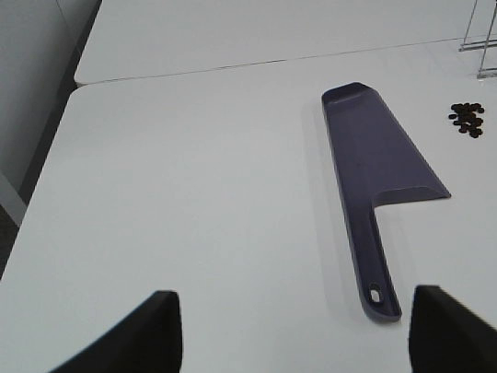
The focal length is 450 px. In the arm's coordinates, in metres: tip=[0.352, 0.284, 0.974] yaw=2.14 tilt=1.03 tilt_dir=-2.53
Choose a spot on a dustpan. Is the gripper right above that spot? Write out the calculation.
Dustpan: pixel (381, 161)
Spot straight below the gripper: below the image
Gap right in the image ≈ 0.091 m
Gap up in the image ≈ 0.302 m
Image right, in the arm's axes = (cos(yaw), sin(yaw)) = (cos(2.14), sin(2.14)) = (-0.539, 0.842)
Image up, in the arm's axes = (-sin(yaw), cos(yaw)) = (-0.842, -0.539)
Move = gap right × image right + gap up × image up = 0.091 × (-0.539, 0.842) + 0.302 × (-0.842, -0.539) = (-0.303, -0.086) m
Goal = tip + move = (0.352, 0.284) + (-0.303, -0.086) = (0.049, 0.198) m
Distance to move = √((-0.303)² + (-0.086)²) = 0.315 m
Lined up (within 0.02 m)? 0.315 ≥ 0.02, so no
